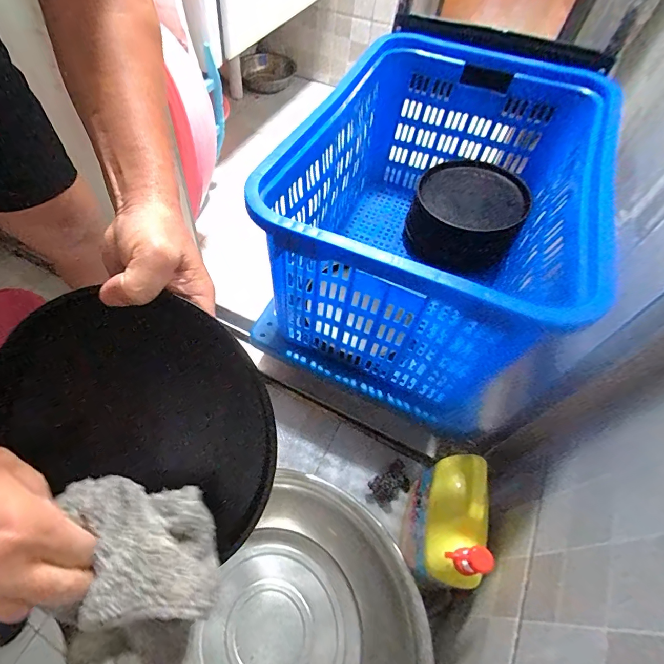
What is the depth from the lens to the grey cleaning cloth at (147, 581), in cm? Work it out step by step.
Opposite edges: (107, 476), (107, 663)
Actual span across the view ≈ 13.5 cm
Apparent span = 663 - 476 = 187 px
Focal length ≈ 400 px
Distance from the camera = focal length · actual span / apparent span = 400 · 13.5 / 187 = 28.9 cm
